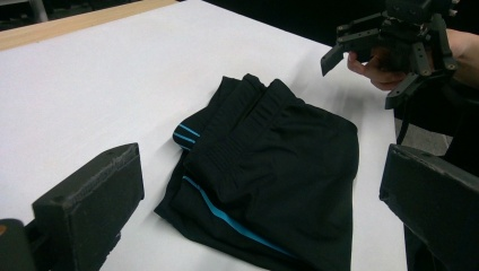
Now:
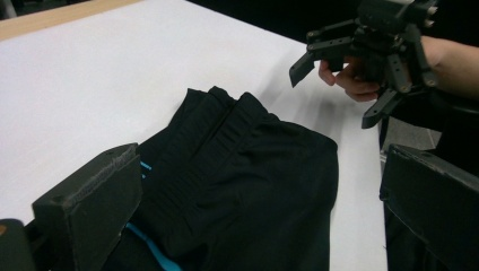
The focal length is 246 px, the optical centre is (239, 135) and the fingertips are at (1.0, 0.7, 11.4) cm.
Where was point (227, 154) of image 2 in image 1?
[261, 129]
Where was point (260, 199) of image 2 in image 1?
[290, 167]
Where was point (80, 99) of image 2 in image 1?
[128, 84]
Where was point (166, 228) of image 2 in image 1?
[217, 179]
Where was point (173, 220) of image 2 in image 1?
[222, 174]
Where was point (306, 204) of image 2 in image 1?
[330, 175]
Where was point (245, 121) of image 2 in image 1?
[276, 102]
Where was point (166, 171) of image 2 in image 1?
[212, 138]
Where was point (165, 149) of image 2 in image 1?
[209, 122]
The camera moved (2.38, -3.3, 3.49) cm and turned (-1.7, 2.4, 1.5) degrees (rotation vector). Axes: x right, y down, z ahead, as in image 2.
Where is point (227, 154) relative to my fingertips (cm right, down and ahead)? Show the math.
In image 1: (261, 129)
Lens distortion: small
With the camera's turn undone = (261, 129) rotated by (1.7, -2.4, -1.5) degrees = (250, 121)
Parallax in y = 121 - 154 = -33 px
Pixels from centre = 121 - 135 = -14 px
Depth = (focal length × move down - pixels from centre × move ahead) / parallax = (246 × (-3.3) - (-14) × 3.49) / (-33) = (-811.8 - (-48.86)) / (-33) = -762.94 / (-33) = 23.1 cm
Right of the camera = (x - centre x) × depth / focal length = (227 - 239) × 23.1 / 246 = -1.1 cm
Down from the camera = (y - centre y) × depth / focal length = (154 - 135) × 23.1 / 246 = 1.8 cm
Offset = (right, down, depth) - fingertips = (-1.1, 1.8, 23.1) - (1.0, 0.7, 11.4) = (-2.1, 1.1, 11.7) cm
Would closing now pinch that exact spot? no
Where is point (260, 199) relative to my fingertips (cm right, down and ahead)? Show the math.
In image 1: (290, 167)
Lens distortion: small
With the camera's turn undone = (290, 167) rotated by (1.7, -2.4, -1.5) degrees = (280, 158)
Parallax in y = 158 - 199 = -41 px
Pixels from centre = 158 - 135 = 23 px
Depth = (focal length × move down - pixels from centre × move ahead) / parallax = (246 × (-3.3) - 23 × 3.49) / (-41) = (-811.8 - 80.27) / (-41) = -892.07 / (-41) = 21.8 cm
Right of the camera = (x - centre x) × depth / focal length = (260 - 239) × 21.8 / 246 = 1.9 cm
Down from the camera = (y - centre y) × depth / focal length = (199 - 135) × 21.8 / 246 = 5.7 cm
Offset = (right, down, depth) - fingertips = (1.9, 5.7, 21.8) - (1.0, 0.7, 11.4) = (0.9, 5.0, 10.4) cm
Would closing now pinch that exact spot? no
